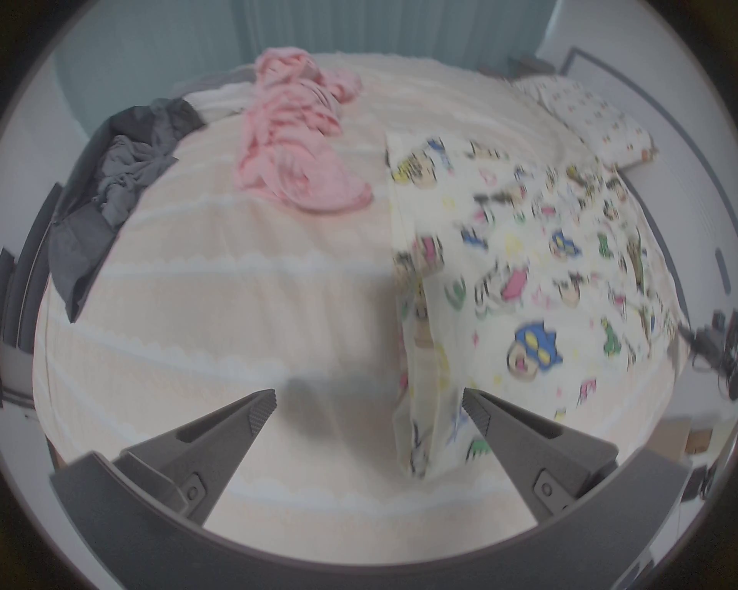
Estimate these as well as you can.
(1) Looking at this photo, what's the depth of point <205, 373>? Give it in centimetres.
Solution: 11.0 cm
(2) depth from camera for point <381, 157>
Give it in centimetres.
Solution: 18.8 cm
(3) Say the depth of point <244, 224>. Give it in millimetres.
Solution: 154 mm
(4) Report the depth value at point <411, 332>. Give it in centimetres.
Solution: 11.3 cm
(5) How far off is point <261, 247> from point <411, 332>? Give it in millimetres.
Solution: 130 mm
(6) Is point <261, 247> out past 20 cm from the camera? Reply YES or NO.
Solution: NO
